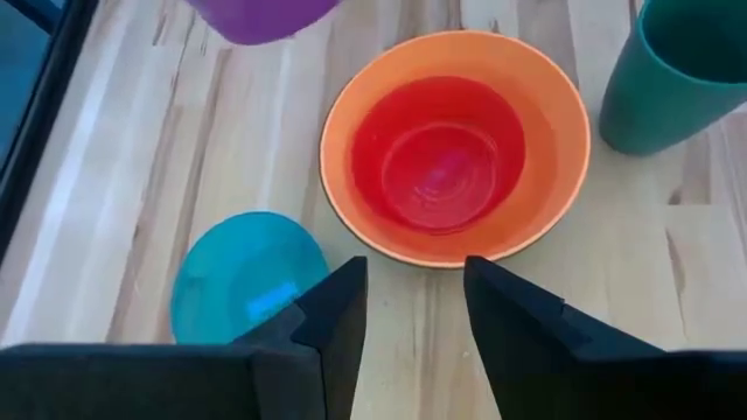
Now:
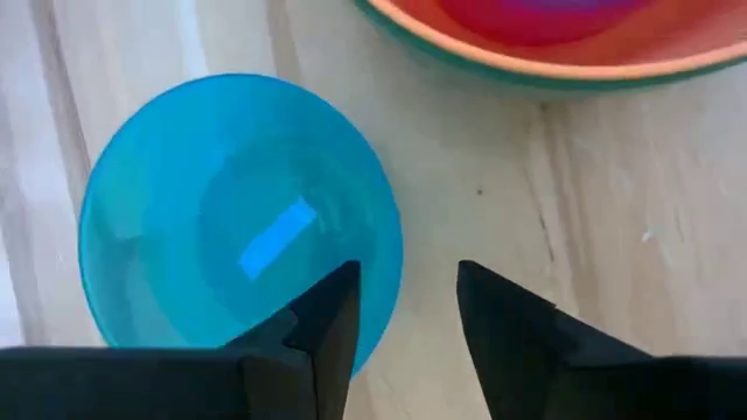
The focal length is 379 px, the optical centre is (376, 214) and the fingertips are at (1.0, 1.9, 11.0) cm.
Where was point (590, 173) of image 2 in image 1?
[445, 307]
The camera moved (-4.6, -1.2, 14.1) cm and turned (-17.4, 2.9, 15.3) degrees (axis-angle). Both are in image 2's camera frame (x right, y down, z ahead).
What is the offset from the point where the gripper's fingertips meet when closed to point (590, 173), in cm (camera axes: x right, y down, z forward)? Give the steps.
Match in image 1: (445, 307)
Lens distortion: small
Corrected for the turn = (445, 307) rotated by (17.4, -2.9, -15.3) degrees = (431, 173)
Shift in x = 431 - 590 = -159 px
Pixels from centre = 431 - 376 = 55 px
Depth = (focal length · move right - pixels from centre · move ahead) / shift = (379 · (-4.6) - 55 · 14.1) / (-159) = (-1743.4 - 775.5) / (-159) = -2518.9 / (-159) = 15.8 cm
Right of the camera = (x - centre x) · depth / focal length = (590 - 376) · 15.8 / 379 = 8.9 cm
Down from the camera = (y - centre y) · depth / focal length = (173 - 214) · 15.8 / 379 = -1.7 cm
From the fingertips = (right, down, depth) - fingertips = (8.9, -1.7, 15.8) - (1.0, 1.9, 11.0) = (7.9, -3.6, 4.8) cm
Would closing now pinch that exact spot? no
